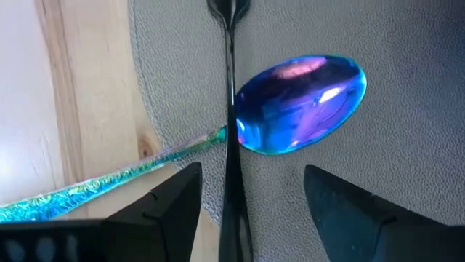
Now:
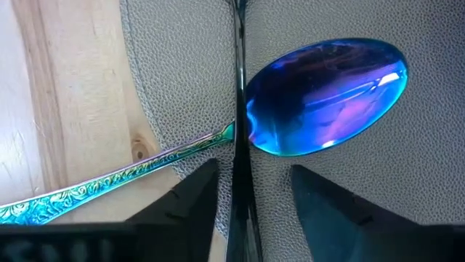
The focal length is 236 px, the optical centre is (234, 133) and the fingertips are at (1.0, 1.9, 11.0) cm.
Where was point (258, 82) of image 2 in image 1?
[245, 92]
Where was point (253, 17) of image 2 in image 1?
[241, 36]
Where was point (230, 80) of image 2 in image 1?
[222, 90]
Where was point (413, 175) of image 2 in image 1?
[384, 169]
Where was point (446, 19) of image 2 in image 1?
[406, 35]
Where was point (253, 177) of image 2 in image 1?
[243, 174]
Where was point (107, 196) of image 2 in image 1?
[117, 189]
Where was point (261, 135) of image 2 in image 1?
[248, 136]
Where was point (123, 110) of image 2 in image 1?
[131, 115]
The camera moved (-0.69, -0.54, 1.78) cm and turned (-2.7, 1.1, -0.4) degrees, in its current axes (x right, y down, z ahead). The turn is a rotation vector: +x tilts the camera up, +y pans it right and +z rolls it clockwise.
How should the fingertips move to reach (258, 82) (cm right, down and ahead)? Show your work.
Match in image 1: (245, 92)
Lens distortion: small
Without the rotation = (245, 92) rotated by (2.7, -1.1, 0.4) degrees = (241, 81)
Shift in x = 241 - 258 = -17 px
Pixels from centre = 241 - 234 = 7 px
Depth = (focal length * move right - pixels from centre * move ahead) / shift = (236 * (-0.69) - 7 * 1.78) / (-17) = (-162.84 - 12.46) / (-17) = -175.3 / (-17) = 10.3 cm
Right of the camera = (x - centre x) * depth / focal length = (258 - 234) * 10.3 / 236 = 1.0 cm
Down from the camera = (y - centre y) * depth / focal length = (82 - 133) * 10.3 / 236 = -2.2 cm
From the fingertips = (right, down, depth) - fingertips = (1.0, -2.2, 10.3) - (1.0, 1.9, 11.0) = (0.0, -4.1, -0.7) cm
Would the fingertips close on that exact spot? no
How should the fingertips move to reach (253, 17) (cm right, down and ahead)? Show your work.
Match in image 1: (241, 36)
Lens distortion: small
Without the rotation = (241, 36) rotated by (2.7, -1.1, 0.4) degrees = (237, 23)
Shift in x = 237 - 253 = -16 px
Pixels from centre = 237 - 234 = 3 px
Depth = (focal length * move right - pixels from centre * move ahead) / shift = (236 * (-0.69) - 3 * 1.78) / (-16) = (-162.84 - 5.34) / (-16) = -168.18 / (-16) = 10.5 cm
Right of the camera = (x - centre x) * depth / focal length = (253 - 234) * 10.5 / 236 = 0.8 cm
Down from the camera = (y - centre y) * depth / focal length = (17 - 133) * 10.5 / 236 = -5.2 cm
From the fingertips = (right, down, depth) - fingertips = (0.8, -5.2, 10.5) - (1.0, 1.9, 11.0) = (-0.2, -7.1, -0.5) cm
Would the fingertips close on that exact spot? no
